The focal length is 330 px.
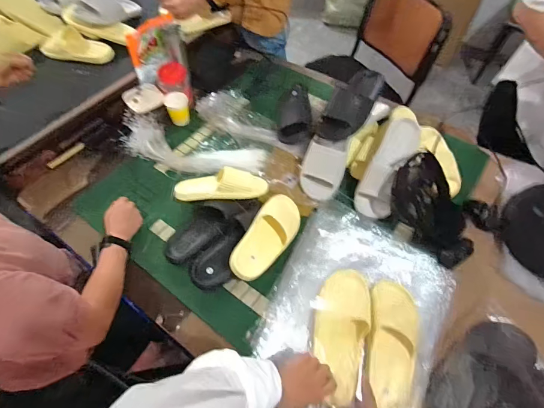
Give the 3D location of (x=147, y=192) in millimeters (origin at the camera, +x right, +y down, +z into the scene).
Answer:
(-330, -31, 879)

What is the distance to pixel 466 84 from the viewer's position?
77.78 inches

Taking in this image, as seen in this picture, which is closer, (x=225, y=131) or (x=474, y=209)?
(x=474, y=209)

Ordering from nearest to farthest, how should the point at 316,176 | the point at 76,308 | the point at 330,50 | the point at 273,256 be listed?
the point at 76,308
the point at 273,256
the point at 316,176
the point at 330,50

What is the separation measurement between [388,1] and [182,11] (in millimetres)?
839

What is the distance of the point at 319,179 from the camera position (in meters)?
0.86

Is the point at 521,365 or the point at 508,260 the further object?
the point at 508,260

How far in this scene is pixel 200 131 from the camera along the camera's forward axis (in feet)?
3.34

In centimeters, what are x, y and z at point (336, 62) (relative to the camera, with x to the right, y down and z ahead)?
(29.1, -64.1, 152.1)

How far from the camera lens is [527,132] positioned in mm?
945

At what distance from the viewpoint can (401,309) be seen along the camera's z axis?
684 millimetres

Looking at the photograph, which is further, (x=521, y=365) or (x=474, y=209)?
(x=474, y=209)

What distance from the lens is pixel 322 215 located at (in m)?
0.83

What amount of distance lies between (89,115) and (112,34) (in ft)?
0.96

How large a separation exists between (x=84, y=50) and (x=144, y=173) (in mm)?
494

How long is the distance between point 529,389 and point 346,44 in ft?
7.03

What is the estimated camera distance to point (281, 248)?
0.76 metres

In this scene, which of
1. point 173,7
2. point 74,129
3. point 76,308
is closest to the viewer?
point 76,308

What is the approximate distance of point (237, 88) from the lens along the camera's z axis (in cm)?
112.5

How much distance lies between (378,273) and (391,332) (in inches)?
5.06

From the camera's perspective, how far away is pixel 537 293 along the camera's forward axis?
2.379ft

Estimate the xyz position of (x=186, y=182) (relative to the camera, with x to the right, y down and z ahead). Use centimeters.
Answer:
(-22.4, -5.7, 86.8)

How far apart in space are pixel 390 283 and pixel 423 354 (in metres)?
0.15
